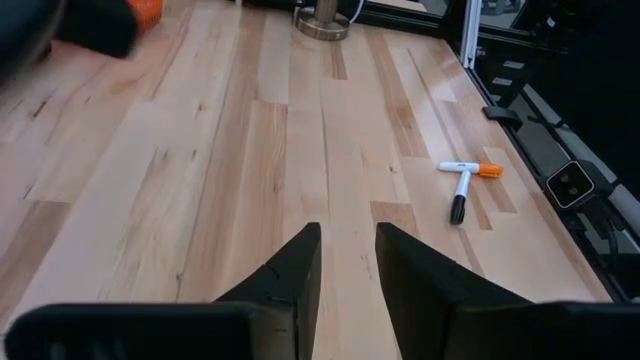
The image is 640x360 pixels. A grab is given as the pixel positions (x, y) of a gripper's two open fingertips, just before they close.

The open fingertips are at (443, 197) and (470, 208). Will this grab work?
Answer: Yes

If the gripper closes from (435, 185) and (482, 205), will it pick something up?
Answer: Yes

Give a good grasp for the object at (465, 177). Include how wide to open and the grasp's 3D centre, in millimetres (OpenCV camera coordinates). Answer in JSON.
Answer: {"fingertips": [[445, 179], [476, 200]], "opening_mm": 40, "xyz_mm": [158, 8, 368]}

